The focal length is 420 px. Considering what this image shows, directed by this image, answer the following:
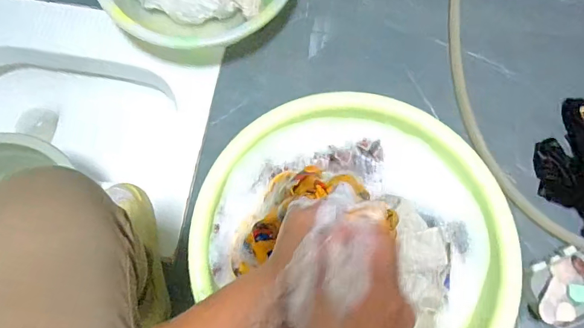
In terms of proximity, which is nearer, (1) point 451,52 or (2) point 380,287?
(2) point 380,287

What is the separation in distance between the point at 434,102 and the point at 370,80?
0.121 metres

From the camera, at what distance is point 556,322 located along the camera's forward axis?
65.1 cm

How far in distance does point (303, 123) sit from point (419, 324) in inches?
11.62

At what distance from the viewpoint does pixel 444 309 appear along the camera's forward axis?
56.8cm

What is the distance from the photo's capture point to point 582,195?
73.5 centimetres

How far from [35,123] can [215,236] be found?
24.87 inches

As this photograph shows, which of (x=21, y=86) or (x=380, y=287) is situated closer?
(x=380, y=287)

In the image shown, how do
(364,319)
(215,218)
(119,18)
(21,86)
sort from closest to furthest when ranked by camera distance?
(364,319), (215,218), (119,18), (21,86)

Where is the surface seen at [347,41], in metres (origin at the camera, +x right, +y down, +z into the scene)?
(0.110, -0.244, 0.833)

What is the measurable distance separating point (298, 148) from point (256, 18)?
267mm

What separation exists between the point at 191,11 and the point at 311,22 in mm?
239

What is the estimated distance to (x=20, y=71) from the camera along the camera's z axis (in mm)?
966

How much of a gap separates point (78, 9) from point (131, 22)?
44.1cm

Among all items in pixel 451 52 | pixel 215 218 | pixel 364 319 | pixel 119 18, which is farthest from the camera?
pixel 451 52

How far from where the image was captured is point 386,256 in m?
0.281

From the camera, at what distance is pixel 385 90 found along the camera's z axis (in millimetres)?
786

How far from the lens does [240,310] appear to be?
0.285 m

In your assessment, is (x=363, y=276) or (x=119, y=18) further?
(x=119, y=18)

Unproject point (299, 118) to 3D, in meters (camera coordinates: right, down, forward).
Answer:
(0.010, -0.065, 0.596)

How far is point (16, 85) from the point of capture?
962 mm

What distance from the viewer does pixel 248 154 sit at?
57.6 cm

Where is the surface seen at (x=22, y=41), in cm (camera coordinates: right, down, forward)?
(-62.9, -28.5, 93.7)
